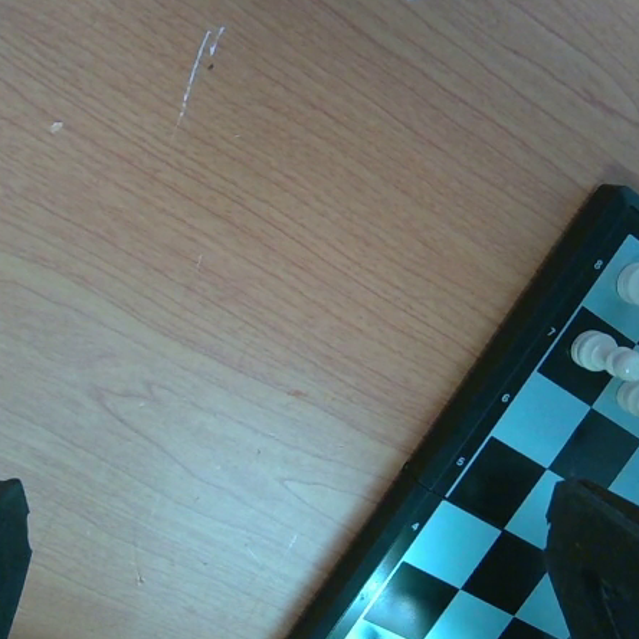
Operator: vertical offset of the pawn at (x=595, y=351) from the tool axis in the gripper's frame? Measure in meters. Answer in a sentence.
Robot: The up/down offset of the pawn at (x=595, y=351) from the tool axis, in the gripper frame, is 0.034 m down.
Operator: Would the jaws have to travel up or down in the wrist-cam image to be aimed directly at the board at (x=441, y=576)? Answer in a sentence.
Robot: To aim directly at the board, the end effector must shift, in its own camera frame, down.
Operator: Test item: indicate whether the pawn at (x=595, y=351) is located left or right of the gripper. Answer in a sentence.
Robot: The side of the gripper that the pawn at (x=595, y=351) is on is the right.
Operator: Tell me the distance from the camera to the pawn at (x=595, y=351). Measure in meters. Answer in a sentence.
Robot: The distance between the lens and the pawn at (x=595, y=351) is 0.217 m.
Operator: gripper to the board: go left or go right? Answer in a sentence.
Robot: To center on the board, the arm must translate right.
